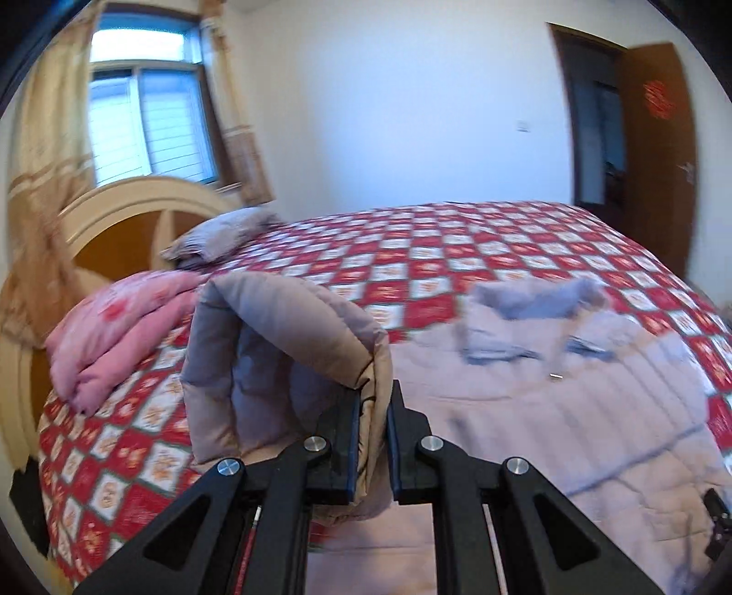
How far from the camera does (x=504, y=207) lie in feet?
3.592

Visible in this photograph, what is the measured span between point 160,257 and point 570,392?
4.939 ft

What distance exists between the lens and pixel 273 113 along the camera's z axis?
5.570 ft

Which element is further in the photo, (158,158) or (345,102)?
(345,102)

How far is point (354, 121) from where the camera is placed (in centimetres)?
172.6

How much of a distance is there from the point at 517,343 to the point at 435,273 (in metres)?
0.317

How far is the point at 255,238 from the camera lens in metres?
1.318

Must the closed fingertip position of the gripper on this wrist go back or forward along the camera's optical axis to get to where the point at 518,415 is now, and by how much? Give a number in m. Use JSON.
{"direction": "forward", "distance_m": 0.129}

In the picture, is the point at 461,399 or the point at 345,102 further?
the point at 345,102

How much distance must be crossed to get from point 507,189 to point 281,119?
1835mm

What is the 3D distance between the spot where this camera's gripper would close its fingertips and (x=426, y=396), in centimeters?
19.4

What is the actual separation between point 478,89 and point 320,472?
233.9cm

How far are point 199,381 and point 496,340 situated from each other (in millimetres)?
345

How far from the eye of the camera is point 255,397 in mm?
122

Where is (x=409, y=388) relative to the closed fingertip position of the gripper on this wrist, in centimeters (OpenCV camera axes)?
(4.8, 5.0, 18.7)

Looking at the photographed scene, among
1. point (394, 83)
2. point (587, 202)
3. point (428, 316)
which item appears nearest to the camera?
point (428, 316)

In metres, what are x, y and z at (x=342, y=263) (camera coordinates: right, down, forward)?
(-0.073, -0.146, 0.789)

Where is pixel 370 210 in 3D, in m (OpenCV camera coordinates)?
(0.010, -0.514, 1.331)

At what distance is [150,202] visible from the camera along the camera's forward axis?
3.087ft

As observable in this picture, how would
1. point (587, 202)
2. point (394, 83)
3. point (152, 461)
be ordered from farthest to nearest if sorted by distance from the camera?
point (587, 202) → point (394, 83) → point (152, 461)

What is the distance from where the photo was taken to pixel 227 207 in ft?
4.856

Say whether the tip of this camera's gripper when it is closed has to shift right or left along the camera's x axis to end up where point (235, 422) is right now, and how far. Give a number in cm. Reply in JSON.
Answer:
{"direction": "left", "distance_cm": 6.5}

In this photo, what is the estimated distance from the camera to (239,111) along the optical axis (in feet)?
4.531

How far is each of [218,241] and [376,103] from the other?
4.992ft

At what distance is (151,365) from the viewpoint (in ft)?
1.688

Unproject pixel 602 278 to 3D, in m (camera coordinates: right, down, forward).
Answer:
(0.554, -0.088, 0.497)

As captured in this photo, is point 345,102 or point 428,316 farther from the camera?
point 345,102
